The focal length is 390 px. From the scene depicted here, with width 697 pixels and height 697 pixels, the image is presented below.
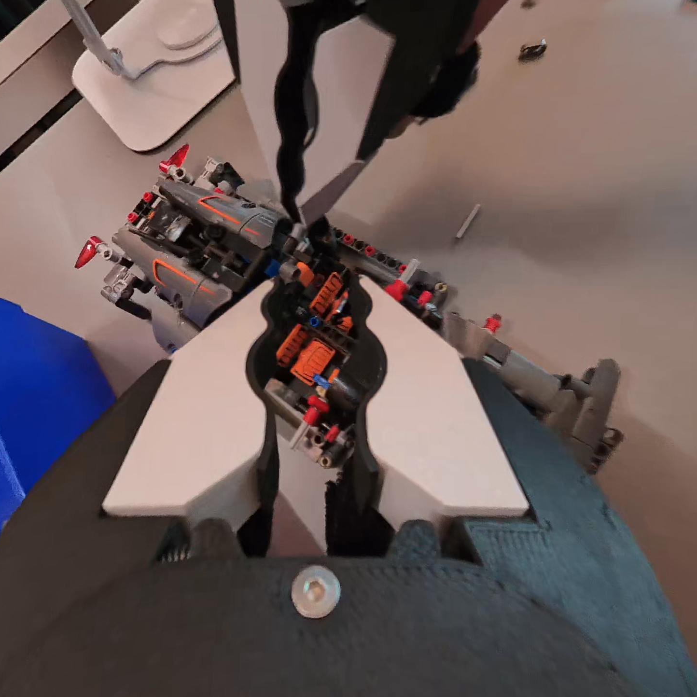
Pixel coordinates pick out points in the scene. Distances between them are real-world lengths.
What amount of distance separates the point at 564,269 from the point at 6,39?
60.1 centimetres

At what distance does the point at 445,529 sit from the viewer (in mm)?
67

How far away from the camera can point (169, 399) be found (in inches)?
3.17

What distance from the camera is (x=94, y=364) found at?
0.25 metres

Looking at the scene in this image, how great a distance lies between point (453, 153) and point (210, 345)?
0.721ft

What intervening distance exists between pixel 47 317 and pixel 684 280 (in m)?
0.40

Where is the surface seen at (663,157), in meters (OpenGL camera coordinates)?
(0.172, 0.106, -0.221)

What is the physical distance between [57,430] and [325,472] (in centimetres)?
13.3

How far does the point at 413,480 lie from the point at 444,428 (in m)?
0.01

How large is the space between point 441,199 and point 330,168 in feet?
0.38

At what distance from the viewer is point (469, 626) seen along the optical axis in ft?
0.16

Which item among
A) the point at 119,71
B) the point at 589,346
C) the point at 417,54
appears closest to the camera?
the point at 417,54

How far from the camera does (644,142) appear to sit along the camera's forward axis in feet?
0.74

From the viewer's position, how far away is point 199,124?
0.965 feet

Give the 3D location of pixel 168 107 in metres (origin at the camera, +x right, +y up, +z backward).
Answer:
(-0.152, 0.202, -0.300)

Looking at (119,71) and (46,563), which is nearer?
(46,563)

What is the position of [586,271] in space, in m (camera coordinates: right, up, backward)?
(0.125, 0.042, -0.215)

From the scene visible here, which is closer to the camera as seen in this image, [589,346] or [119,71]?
[589,346]

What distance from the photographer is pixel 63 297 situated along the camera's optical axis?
28.1 cm

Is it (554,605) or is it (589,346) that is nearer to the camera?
(554,605)

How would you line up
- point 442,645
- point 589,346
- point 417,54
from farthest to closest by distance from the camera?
point 589,346, point 417,54, point 442,645

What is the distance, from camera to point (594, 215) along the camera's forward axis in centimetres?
22.1

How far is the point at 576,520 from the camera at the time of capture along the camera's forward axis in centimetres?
6.6
